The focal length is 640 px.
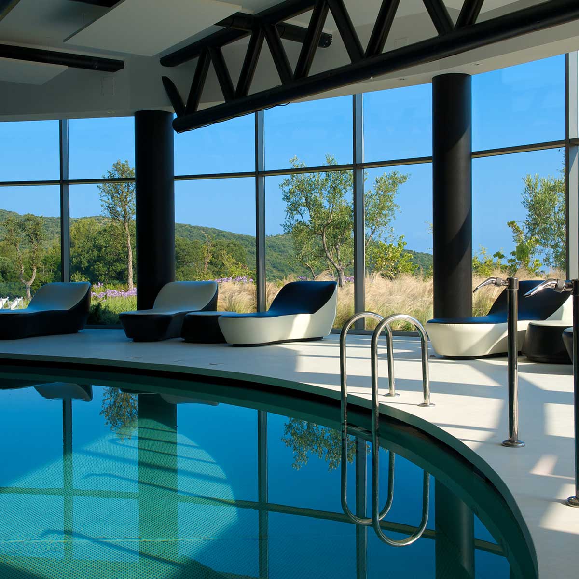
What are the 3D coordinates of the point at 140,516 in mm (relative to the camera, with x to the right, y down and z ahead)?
(-688, 1047, 2961)

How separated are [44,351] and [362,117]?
236 inches

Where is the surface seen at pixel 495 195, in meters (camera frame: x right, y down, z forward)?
(3.02, -1.37, 9.38)

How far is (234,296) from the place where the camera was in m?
11.3

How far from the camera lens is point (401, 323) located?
10.2 metres

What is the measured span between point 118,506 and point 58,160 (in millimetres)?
9871

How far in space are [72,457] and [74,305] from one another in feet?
22.2

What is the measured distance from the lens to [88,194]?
11664mm

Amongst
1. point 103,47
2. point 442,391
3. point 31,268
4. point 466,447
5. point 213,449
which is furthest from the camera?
point 31,268

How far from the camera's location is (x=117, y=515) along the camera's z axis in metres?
2.97

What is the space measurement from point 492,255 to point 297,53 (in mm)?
4039

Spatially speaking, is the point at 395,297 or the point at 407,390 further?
the point at 395,297

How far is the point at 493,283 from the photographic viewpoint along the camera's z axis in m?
3.07

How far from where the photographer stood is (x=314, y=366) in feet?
20.7

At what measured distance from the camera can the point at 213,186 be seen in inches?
447

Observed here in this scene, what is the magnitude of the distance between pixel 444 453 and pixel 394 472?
40cm

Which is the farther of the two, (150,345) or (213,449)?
(150,345)

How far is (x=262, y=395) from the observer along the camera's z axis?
5789 millimetres

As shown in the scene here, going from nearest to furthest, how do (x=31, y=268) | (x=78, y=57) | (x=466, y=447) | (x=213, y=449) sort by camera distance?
1. (x=466, y=447)
2. (x=213, y=449)
3. (x=78, y=57)
4. (x=31, y=268)

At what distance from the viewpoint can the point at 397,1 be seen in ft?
18.9

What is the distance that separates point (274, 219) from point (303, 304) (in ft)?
8.30

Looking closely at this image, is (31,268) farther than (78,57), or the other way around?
(31,268)

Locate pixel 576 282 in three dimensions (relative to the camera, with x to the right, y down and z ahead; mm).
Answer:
(1101, -29, 2455)
